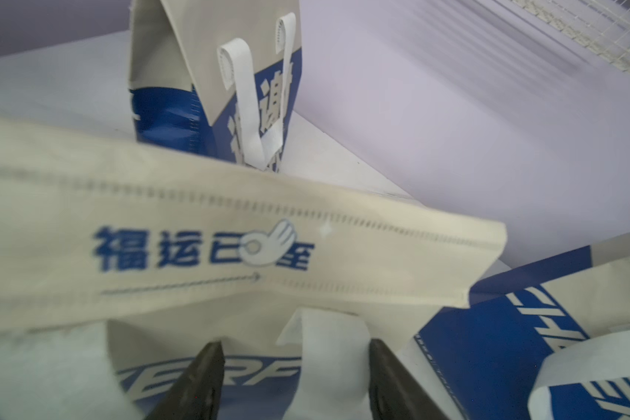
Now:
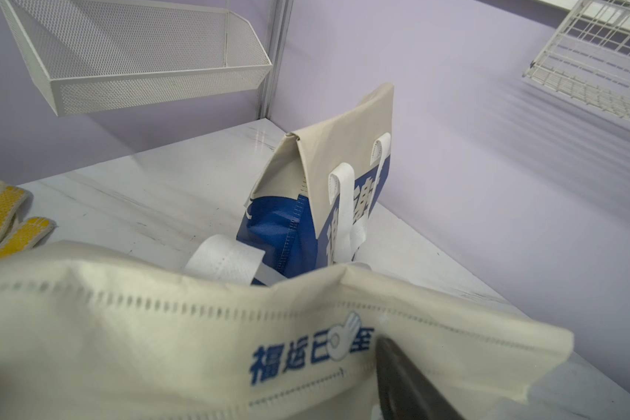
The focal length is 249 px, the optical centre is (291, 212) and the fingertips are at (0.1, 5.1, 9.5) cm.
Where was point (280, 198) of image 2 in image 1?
[169, 90]
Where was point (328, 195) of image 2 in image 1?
[221, 78]
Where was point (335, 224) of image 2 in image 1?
[238, 119]
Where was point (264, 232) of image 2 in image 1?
[161, 137]
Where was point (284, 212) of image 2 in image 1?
[180, 110]
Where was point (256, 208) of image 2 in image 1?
[142, 104]
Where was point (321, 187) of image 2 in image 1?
[207, 63]
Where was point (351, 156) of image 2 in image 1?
[248, 32]
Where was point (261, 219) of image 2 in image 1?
[154, 120]
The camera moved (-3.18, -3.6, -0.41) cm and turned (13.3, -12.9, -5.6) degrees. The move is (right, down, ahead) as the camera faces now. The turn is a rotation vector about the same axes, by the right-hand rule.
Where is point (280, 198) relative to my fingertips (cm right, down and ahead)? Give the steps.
Same point in image 1: (169, 90)
Lens distortion: small, but non-square pixels can throw off triangulation
Depth ≈ 24.3 cm
Right of the camera ≈ -1.1 cm
Down from the camera ≈ -1.2 cm
From the fingertips = (right, down, depth) - fingertips = (-1.1, -1.2, 24.3) - (0.1, 5.1, 9.5) = (-1.2, -6.3, 14.8) cm
Would closing now pinch that exact spot? no
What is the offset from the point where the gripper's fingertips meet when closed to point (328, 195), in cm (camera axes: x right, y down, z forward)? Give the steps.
Same point in image 1: (221, 78)
Lens distortion: small, but non-square pixels can throw off triangulation
Depth ≈ 21.2 cm
Right of the camera ≈ 3.1 cm
Down from the camera ≈ -1.3 cm
From the fingertips = (right, down, depth) - fingertips = (3.1, -1.3, 21.2) - (0.1, 5.1, 9.5) = (3.0, -6.4, 11.7) cm
Would closing now pinch that exact spot? no
